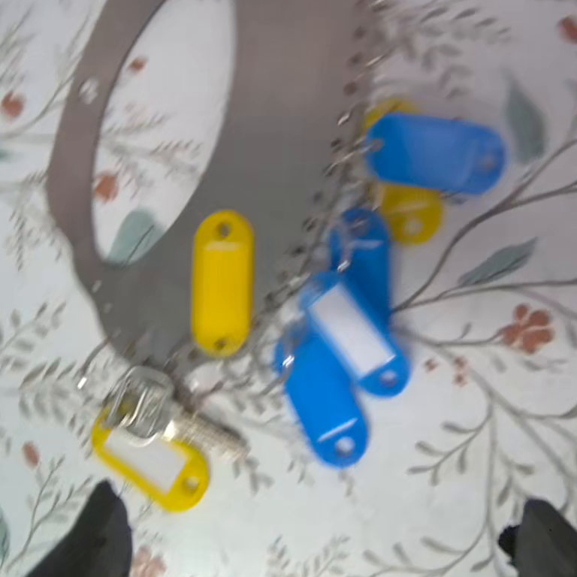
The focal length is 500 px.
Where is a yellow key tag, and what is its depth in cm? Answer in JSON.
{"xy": [222, 267], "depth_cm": 18.5}
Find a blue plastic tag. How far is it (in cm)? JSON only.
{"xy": [363, 345], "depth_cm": 17.3}
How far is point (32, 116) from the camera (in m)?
0.211
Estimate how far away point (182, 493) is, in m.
0.189
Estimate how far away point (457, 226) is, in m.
0.177
